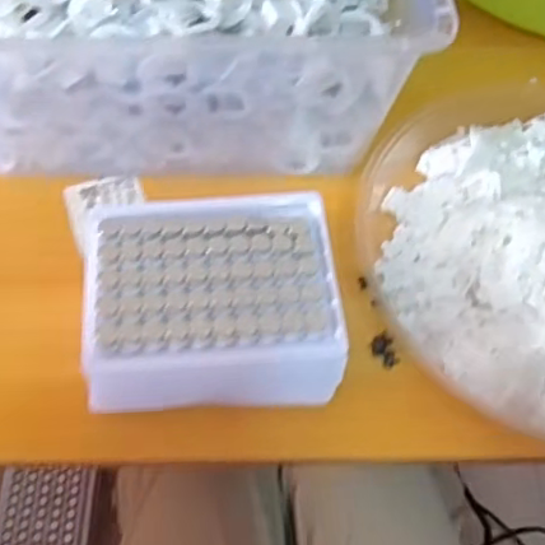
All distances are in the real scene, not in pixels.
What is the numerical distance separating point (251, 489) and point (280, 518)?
0.041 meters

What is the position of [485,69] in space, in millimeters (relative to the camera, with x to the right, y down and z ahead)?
(156, -149, 538)

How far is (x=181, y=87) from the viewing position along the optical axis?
39.3 centimetres

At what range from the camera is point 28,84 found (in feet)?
1.289

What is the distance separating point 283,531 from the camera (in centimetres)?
50.5

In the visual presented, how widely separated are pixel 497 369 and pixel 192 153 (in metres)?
0.217

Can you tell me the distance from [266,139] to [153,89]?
0.294ft

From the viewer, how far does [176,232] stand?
40.0 cm

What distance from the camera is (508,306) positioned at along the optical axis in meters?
0.423

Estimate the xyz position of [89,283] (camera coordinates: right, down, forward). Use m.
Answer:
(-0.096, 0.005, 0.383)

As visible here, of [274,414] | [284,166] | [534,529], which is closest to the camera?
[274,414]

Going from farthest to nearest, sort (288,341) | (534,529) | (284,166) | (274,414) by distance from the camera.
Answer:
(534,529) > (284,166) > (274,414) > (288,341)

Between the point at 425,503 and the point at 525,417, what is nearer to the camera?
the point at 525,417

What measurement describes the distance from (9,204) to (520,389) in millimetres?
332

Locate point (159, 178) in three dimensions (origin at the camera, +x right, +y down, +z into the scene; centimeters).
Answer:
(-7.5, -6.3, 48.5)

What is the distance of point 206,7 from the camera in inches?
15.06

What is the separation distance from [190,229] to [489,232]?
0.581 feet

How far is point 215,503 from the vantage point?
460 mm

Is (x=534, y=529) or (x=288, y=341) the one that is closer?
(x=288, y=341)

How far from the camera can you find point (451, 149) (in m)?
0.489

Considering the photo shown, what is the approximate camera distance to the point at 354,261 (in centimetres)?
44.0

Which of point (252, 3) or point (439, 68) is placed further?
point (439, 68)

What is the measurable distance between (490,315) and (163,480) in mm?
221
